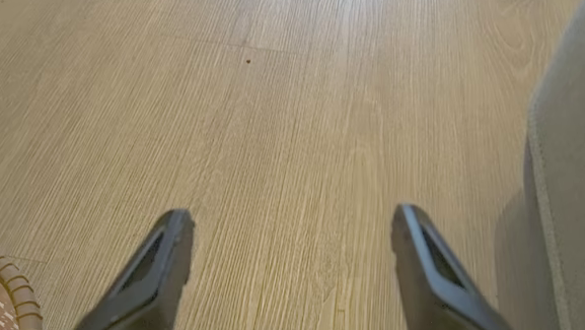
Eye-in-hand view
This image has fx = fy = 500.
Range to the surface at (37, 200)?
about 463 millimeters
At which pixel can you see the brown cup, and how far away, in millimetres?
I can't answer that: there isn't a brown cup in the photo.
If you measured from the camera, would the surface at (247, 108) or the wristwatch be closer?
I don't see a wristwatch.
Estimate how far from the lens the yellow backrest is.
There isn't a yellow backrest in this view.
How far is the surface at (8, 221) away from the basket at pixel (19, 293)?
about 228 millimeters
